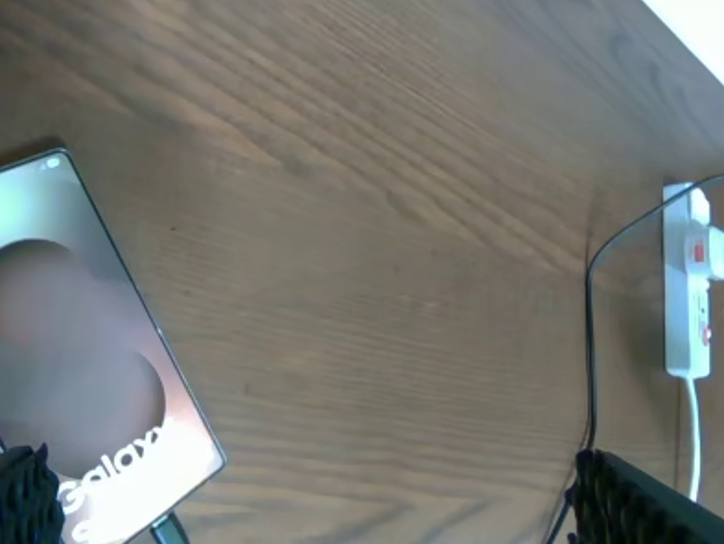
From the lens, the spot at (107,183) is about 26.4 centimeters away.
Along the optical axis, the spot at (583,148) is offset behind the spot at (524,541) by 12.3 centimeters.
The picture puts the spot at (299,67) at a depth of 34.6 centimeters.
